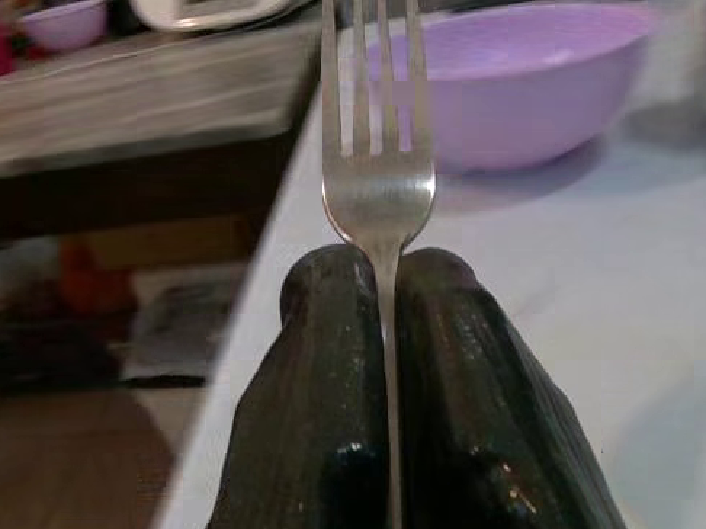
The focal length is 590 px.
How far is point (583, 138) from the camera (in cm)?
26.5
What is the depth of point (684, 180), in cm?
27.0
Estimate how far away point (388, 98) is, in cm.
13.1
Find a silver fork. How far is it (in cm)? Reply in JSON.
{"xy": [378, 194], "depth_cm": 11.5}
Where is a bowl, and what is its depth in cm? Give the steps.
Pixel: (69, 26)
Endpoints: (29, 36), (104, 18)
Span in pixels = √((104 - 29)² + (36 - 18)²) = 77 px
True span ≈ 11.8 cm
Depth = focal length · true span / span in pixels = 590 · 11.8 / 77 = 90.4 cm
